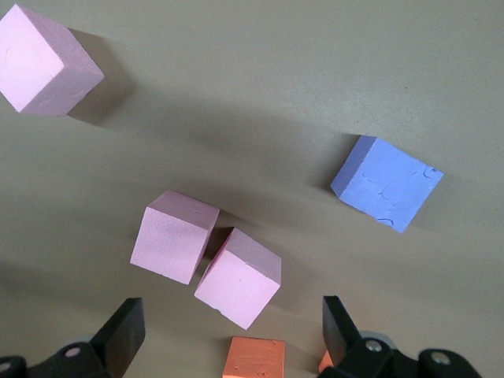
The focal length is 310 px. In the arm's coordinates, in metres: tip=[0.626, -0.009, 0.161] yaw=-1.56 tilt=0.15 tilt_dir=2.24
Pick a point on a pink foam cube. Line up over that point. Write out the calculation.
Pink foam cube: pixel (177, 222)
Spot straight below the gripper: (260, 213)
Offset right in the image ≈ -0.069 m
Offset up in the image ≈ 0.009 m (as if seen from straight overhead; perspective puts the point's pixel below the landing spot)
Image right, in the arm's axes = (cos(yaw), sin(yaw)) = (cos(-1.56), sin(-1.56)) = (0.011, -1.000)
Image up, in the arm's axes = (-sin(yaw), cos(yaw)) = (1.000, 0.011)
Move = offset right * image right + offset up * image up = -0.069 * (0.011, -1.000) + 0.009 * (1.000, 0.011) = (0.008, 0.069) m
New position = tip + move = (0.626, -0.009) + (0.008, 0.069) = (0.634, 0.060) m
Distance to move = sqrt(0.008^2 + 0.069^2) = 0.069 m
Lined up before the move (within 0.02 m)? 0.069 >= 0.02, so no
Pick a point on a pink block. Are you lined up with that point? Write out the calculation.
Pink block: pixel (242, 279)
Spot straight below the gripper: (260, 213)
Offset right in the image ≈ -0.012 m
Offset up in the image ≈ -0.046 m
Image right, in the arm's axes = (cos(yaw), sin(yaw)) = (cos(-1.56), sin(-1.56)) = (0.011, -1.000)
Image up, in the arm's axes = (-sin(yaw), cos(yaw)) = (1.000, 0.011)
Move = offset right * image right + offset up * image up = -0.012 * (0.011, -1.000) + (-0.046) * (1.000, 0.011) = (-0.046, 0.011) m
New position = tip + move = (0.626, -0.009) + (-0.046, 0.011) = (0.580, 0.002) m
Distance to move = sqrt((-0.046)^2 + 0.011^2) = 0.047 m
Lined up (within 0.02 m)? 0.047 >= 0.02, so no
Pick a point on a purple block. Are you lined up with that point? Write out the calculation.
Purple block: pixel (382, 181)
Spot straight below the gripper: (260, 213)
Offset right in the image ≈ 0.105 m
Offset up in the image ≈ 0.046 m
Image right, in the arm's axes = (cos(yaw), sin(yaw)) = (cos(-1.56), sin(-1.56)) = (0.011, -1.000)
Image up, in the arm's axes = (-sin(yaw), cos(yaw)) = (1.000, 0.011)
Move = offset right * image right + offset up * image up = 0.105 * (0.011, -1.000) + 0.046 * (1.000, 0.011) = (0.047, -0.104) m
New position = tip + move = (0.626, -0.009) + (0.047, -0.104) = (0.673, -0.113) m
Distance to move = sqrt(0.047^2 + (-0.104)^2) = 0.114 m
Lined up (within 0.02 m)? 0.114 >= 0.02, so no
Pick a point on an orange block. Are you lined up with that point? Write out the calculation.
Orange block: pixel (253, 357)
Spot straight below the gripper: (260, 213)
Offset right in the image ≈ -0.008 m
Offset up in the image ≈ -0.156 m
Image right, in the arm's axes = (cos(yaw), sin(yaw)) = (cos(-1.56), sin(-1.56)) = (0.011, -1.000)
Image up, in the arm's axes = (-sin(yaw), cos(yaw)) = (1.000, 0.011)
Move = offset right * image right + offset up * image up = -0.008 * (0.011, -1.000) + (-0.156) * (1.000, 0.011) = (-0.156, 0.006) m
New position = tip + move = (0.626, -0.009) + (-0.156, 0.006) = (0.470, -0.003) m
Distance to move = sqrt((-0.156)^2 + 0.006^2) = 0.156 m
Lined up (within 0.02 m)? 0.156 >= 0.02, so no
